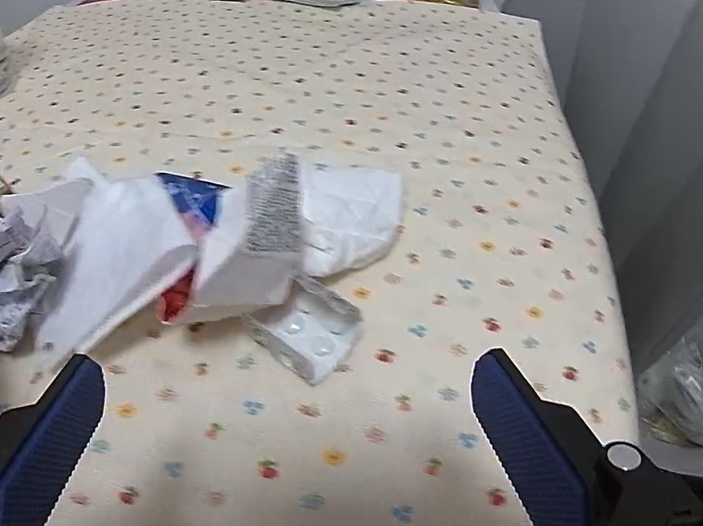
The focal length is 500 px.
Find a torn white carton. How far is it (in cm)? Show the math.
Position in the image: (254, 245)
Edge pixels: (211, 230), (303, 257)
Size in pixels = sqrt((303 - 211)^2 + (257 - 230)^2) = 96 px
Actual size: about 4.0 cm
Depth = focal length * actual size / size in pixels = 500 * 4.0 / 96 = 20.8 cm
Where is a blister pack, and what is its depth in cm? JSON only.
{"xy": [311, 334], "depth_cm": 22.2}
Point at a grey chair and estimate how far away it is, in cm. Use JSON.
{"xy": [687, 114], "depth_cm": 42.9}
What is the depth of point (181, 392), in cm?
20.2
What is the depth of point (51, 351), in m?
0.212
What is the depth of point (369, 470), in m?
0.172
